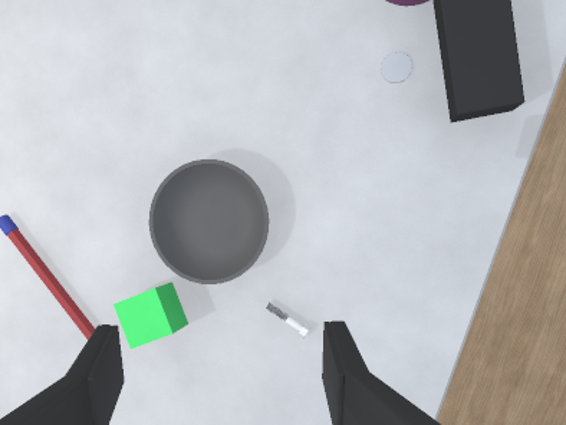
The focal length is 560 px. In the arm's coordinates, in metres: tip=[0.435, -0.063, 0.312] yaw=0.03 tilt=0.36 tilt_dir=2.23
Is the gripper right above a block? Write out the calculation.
Block: pixel (151, 315)
Going straight down, the gripper lands at: (306, 273)
Gap right in the image ≈ -0.104 m
Gap up in the image ≈ -0.026 m
Image right, in the arm's axes = (cos(yaw), sin(yaw)) = (cos(0.03), sin(0.03)) = (1.000, 0.030)
Image up, in the arm's axes = (-sin(yaw), cos(yaw)) = (-0.030, 1.000)
Move = gap right × image right + gap up × image up = -0.104 × (1.000, 0.030) + (-0.026) × (-0.030, 1.000) = (-0.103, -0.029) m
New position = tip + move = (0.435, -0.063) + (-0.103, -0.029) = (0.332, -0.092) m
Length of the move = √((-0.103)² + (-0.029)²) = 0.107 m
Lined up (within 0.02 m)? 0.107 ≥ 0.02, so no
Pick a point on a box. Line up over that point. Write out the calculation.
Box: pixel (479, 58)
Going straight down, the gripper lands at: (306, 273)
Gap right in the image ≈ 0.109 m
Gap up in the image ≈ 0.133 m
Image right, in the arm's axes = (cos(yaw), sin(yaw)) = (cos(0.03), sin(0.03)) = (1.000, 0.030)
Image up, in the arm's axes = (-sin(yaw), cos(yaw)) = (-0.030, 1.000)
Move = gap right × image right + gap up × image up = 0.109 × (1.000, 0.030) + 0.133 × (-0.030, 1.000) = (0.105, 0.136) m
New position = tip + move = (0.435, -0.063) + (0.105, 0.136) = (0.540, 0.073) m
Length of the move = √(0.105² + 0.136²) = 0.172 m
Lined up before moving (within 0.02 m)? 0.172 ≥ 0.02, so no
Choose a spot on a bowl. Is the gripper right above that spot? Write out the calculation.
Bowl: pixel (209, 221)
Going straight down, the gripper lands at: (306, 273)
Gap right in the image ≈ -0.070 m
Gap up in the image ≈ 0.038 m
Image right, in the arm's axes = (cos(yaw), sin(yaw)) = (cos(0.03), sin(0.03)) = (1.000, 0.030)
Image up, in the arm's axes = (-sin(yaw), cos(yaw)) = (-0.030, 1.000)
Move = gap right × image right + gap up × image up = -0.070 × (1.000, 0.030) + 0.038 × (-0.030, 1.000) = (-0.071, 0.036) m
New position = tip + move = (0.435, -0.063) + (-0.071, 0.036) = (0.364, -0.027) m
Length of the move = √((-0.071)² + 0.036²) = 0.080 m
Lined up (within 0.02 m)? 0.080 ≥ 0.02, so no
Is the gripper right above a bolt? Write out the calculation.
Bolt: pixel (289, 320)
Going straight down, the gripper lands at: (306, 273)
Gap right in the image ≈ -0.011 m
Gap up in the image ≈ -0.033 m
Image right, in the arm's axes = (cos(yaw), sin(yaw)) = (cos(0.03), sin(0.03)) = (1.000, 0.030)
Image up, in the arm's axes = (-sin(yaw), cos(yaw)) = (-0.030, 1.000)
Move = gap right × image right + gap up × image up = -0.011 × (1.000, 0.030) + (-0.033) × (-0.030, 1.000) = (-0.010, -0.033) m
New position = tip + move = (0.435, -0.063) + (-0.010, -0.033) = (0.425, -0.096) m
Length of the move = √((-0.010)² + (-0.033)²) = 0.034 m
Lined up (within 0.02 m)? 0.034 ≥ 0.02, so no
